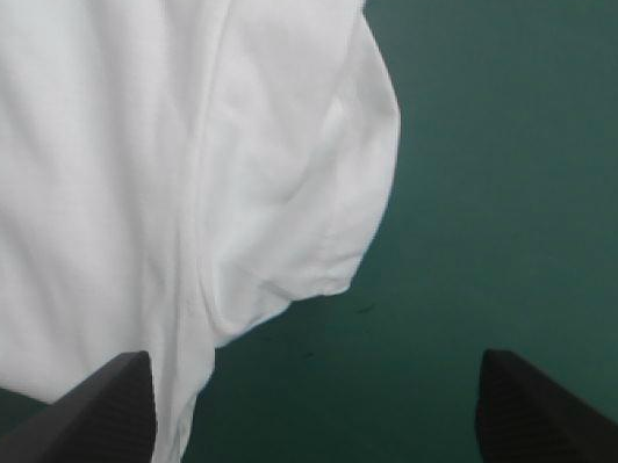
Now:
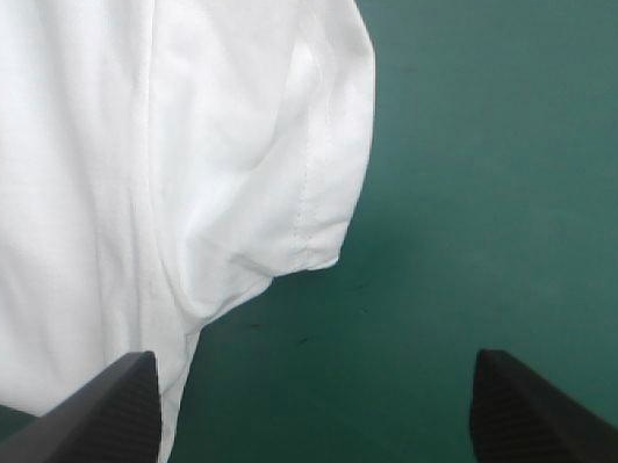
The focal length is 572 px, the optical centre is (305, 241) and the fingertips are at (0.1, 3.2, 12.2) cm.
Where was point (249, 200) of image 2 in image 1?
[279, 233]
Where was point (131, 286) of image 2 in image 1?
[171, 303]
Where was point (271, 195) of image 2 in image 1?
[299, 231]
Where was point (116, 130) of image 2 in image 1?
[168, 166]
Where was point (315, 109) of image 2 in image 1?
[344, 159]
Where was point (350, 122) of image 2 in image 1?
[373, 173]
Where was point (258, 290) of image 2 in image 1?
[278, 311]
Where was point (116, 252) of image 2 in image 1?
[160, 272]
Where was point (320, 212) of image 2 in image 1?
[340, 248]
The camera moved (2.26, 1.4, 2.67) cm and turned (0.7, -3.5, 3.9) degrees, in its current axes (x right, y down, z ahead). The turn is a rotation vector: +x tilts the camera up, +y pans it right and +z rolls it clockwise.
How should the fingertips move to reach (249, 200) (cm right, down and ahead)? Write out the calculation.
Same point in image 1: (279, 233)
Lens distortion: small
Without the rotation = (279, 233) rotated by (-0.7, 3.5, -3.9) degrees = (314, 241)
Disparity in x = 314 - 249 = 65 px
Pixels from centre = 314 - 305 = 9 px
Depth = (focal length * move right - pixels from centre * move ahead) / disparity = (572 * 2.26 - 9 * 2.67) / 65 = (1292.72 - 24.03) / 65 = 1268.69 / 65 = 19.5 cm
Right of the camera = (x - centre x) * depth / focal length = (249 - 305) * 19.5 / 572 = -1.9 cm
Down from the camera = (y - centre y) * depth / focal length = (200 - 241) * 19.5 / 572 = -1.4 cm
From the fingertips = (right, down, depth) - fingertips = (-1.9, -1.4, 19.5) - (0.1, 3.2, 12.2) = (-2.0, -4.6, 7.3) cm
Between the fingers? no
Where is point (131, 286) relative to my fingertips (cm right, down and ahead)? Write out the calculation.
Same point in image 1: (171, 303)
Lens distortion: small
Without the rotation = (171, 303) rotated by (-0.7, 3.5, -3.9) degrees = (212, 317)
Disparity in x = 212 - 131 = 81 px
Pixels from centre = 212 - 305 = -93 px
Depth = (focal length * move right - pixels from centre * move ahead) / disparity = (572 * 2.26 - (-93) * 2.67) / 81 = (1292.72 - (-248.31)) / 81 = 1541.03 / 81 = 19.0 cm
Right of the camera = (x - centre x) * depth / focal length = (131 - 305) * 19.0 / 572 = -5.8 cm
Down from the camera = (y - centre y) * depth / focal length = (286 - 241) * 19.0 / 572 = 1.5 cm
From the fingertips = (right, down, depth) - fingertips = (-5.8, 1.5, 19.0) - (0.1, 3.2, 12.2) = (-5.9, -1.7, 6.8) cm
Between the fingers? no
